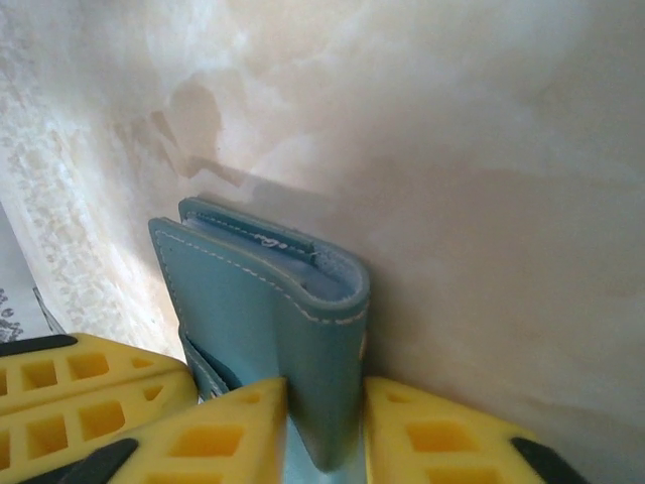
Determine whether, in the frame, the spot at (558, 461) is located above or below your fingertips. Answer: below
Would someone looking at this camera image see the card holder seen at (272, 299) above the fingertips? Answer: yes
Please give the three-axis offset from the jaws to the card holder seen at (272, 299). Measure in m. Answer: 0.011 to the left, 0.029 up, 0.003 back
